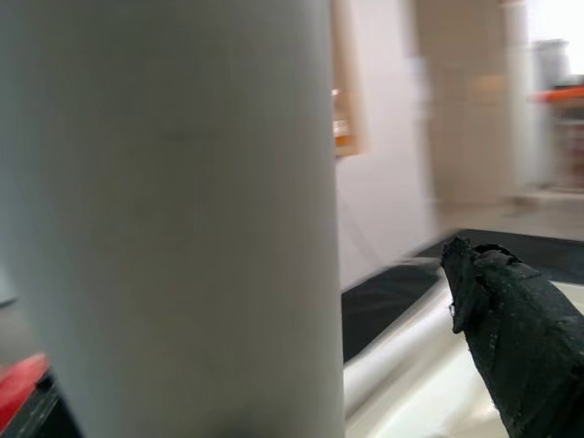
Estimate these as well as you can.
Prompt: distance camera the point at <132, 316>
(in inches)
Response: 1.6in, roughly.

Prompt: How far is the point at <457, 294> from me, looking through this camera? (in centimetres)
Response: Depth: 8.6cm.

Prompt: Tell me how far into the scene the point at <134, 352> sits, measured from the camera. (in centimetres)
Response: 4.4cm from the camera.

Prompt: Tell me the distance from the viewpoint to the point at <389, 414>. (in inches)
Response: It's about 16.2in away.

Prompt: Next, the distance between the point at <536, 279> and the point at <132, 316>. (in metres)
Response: Somewhere around 0.074m.

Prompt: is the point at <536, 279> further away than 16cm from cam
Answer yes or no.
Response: no

